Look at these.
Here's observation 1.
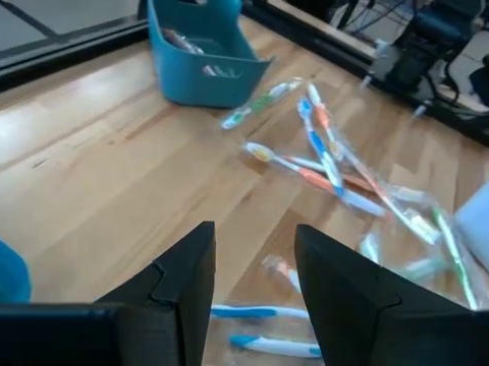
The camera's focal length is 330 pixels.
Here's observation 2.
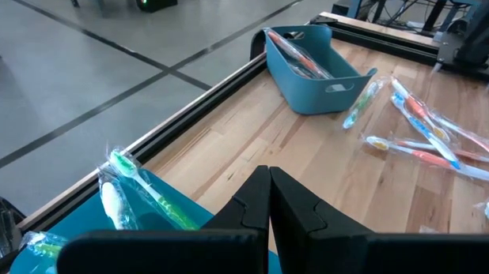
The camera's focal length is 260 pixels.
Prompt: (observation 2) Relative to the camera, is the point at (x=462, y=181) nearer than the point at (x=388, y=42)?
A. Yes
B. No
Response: A

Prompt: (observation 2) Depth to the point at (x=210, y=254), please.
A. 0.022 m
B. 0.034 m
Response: B

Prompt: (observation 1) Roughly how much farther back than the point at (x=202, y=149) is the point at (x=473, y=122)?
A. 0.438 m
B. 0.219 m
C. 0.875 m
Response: B

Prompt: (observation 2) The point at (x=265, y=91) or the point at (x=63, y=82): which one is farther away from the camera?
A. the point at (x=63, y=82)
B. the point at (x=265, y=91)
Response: A

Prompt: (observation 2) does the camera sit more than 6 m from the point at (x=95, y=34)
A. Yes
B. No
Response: B

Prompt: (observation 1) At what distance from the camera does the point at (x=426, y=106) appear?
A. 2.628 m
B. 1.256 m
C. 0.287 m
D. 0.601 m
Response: D

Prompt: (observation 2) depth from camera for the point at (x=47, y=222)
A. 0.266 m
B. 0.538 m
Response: A

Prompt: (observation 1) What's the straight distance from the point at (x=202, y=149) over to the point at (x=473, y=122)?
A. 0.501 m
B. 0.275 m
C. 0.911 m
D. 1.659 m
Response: A

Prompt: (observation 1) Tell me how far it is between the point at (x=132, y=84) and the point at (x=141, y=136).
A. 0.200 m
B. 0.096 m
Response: B

